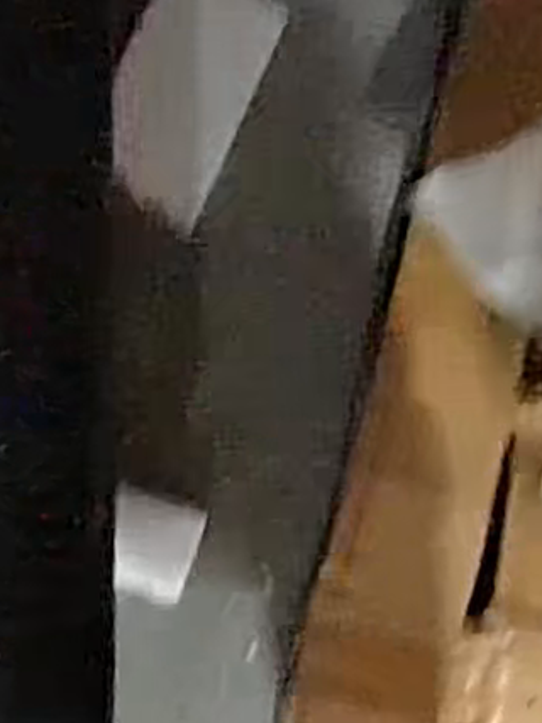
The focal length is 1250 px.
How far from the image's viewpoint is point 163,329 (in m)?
0.868

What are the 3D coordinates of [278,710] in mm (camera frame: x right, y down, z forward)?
(4, 243, 899)

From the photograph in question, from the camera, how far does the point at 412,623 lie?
0.896 m

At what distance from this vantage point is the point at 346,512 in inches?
35.16

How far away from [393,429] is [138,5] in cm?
34.9

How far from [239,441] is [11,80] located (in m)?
0.295

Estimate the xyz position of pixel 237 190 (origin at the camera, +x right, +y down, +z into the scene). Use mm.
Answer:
(-24, -122, 886)

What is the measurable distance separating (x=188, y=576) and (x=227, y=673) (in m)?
0.074

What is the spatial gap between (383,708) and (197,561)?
164 millimetres

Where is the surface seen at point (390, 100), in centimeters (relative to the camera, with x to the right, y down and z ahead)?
(8.5, -18.7, 89.2)

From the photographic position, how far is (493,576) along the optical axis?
2.930 feet

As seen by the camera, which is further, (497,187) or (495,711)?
(495,711)

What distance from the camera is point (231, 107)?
88.5 centimetres

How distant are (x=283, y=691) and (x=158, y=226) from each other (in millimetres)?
338

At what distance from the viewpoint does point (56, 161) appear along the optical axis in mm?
847

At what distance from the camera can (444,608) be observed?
0.895 meters

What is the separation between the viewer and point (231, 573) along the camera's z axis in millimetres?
888

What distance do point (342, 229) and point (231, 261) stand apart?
0.083m

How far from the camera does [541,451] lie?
0.869m
